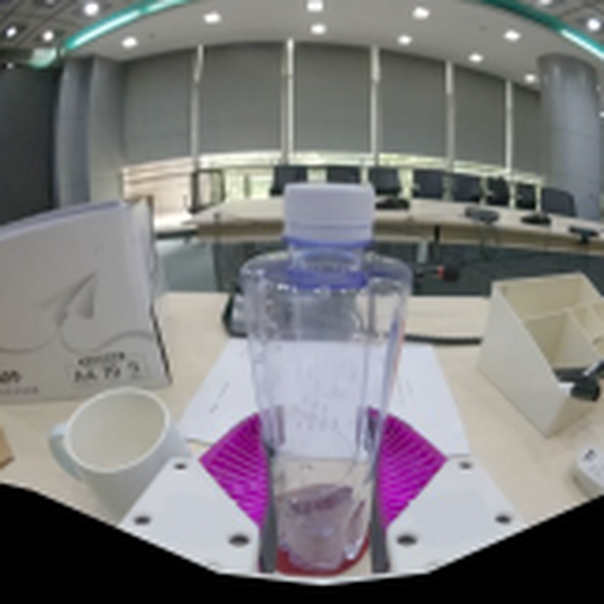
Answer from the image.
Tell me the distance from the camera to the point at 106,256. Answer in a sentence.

The z-distance from the camera to the point at 106,256 is 29 cm.

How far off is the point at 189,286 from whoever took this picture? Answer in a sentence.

From where the picture was taken, the point at 189,286 is about 275 cm away.

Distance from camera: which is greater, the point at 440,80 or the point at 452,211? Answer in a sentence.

Out of the point at 440,80 and the point at 452,211, the one further from the camera is the point at 440,80.

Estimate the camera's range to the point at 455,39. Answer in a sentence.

By my estimate, the point at 455,39 is 307 cm from the camera.

